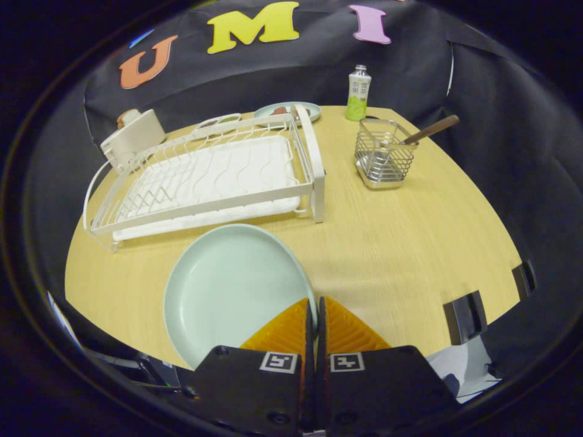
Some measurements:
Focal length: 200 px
more distant of the wooden table at column 410, row 243 / the green-and-white bottle at column 357, row 93 - the green-and-white bottle
the surface at column 403, row 113 depth value - 0.678 m
range to the white dish rack at column 209, row 176 - 0.361 m
the surface at column 478, row 193 distance from lens - 0.269 m
distance camera to the brown handle at column 434, row 128 - 0.181 m
